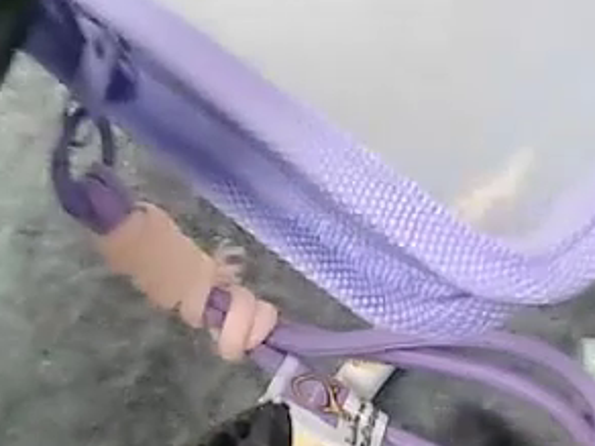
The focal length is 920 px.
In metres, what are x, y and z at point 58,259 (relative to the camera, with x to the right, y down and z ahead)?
(-0.065, 0.010, 0.256)

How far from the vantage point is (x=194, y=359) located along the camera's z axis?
23.9 centimetres

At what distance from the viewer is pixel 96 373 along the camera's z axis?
241 mm

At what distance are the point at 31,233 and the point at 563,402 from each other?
15.0 cm

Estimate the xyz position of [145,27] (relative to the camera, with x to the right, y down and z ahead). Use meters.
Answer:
(-0.027, -0.035, 0.171)

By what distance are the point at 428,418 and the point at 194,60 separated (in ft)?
0.356

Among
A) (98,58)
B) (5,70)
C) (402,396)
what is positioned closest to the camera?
(5,70)

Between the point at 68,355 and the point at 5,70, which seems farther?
the point at 68,355

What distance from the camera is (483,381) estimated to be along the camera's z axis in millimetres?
226

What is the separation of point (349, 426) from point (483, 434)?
3.98 inches

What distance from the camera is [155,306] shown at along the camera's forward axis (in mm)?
246

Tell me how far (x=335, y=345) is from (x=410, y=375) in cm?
2.5

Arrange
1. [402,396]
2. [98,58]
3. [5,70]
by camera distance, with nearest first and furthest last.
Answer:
[5,70]
[98,58]
[402,396]

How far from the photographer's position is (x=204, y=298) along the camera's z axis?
21.0cm

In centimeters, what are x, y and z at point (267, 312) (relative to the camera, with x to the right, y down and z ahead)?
(-0.7, 2.1, 21.3)

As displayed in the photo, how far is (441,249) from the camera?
157 mm

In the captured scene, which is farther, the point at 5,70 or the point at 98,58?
the point at 98,58

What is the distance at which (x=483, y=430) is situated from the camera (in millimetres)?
117

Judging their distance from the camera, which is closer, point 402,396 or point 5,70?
point 5,70

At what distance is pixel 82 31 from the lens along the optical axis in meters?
0.187

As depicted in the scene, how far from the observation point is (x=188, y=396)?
9.24 inches

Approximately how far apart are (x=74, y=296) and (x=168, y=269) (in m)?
0.049
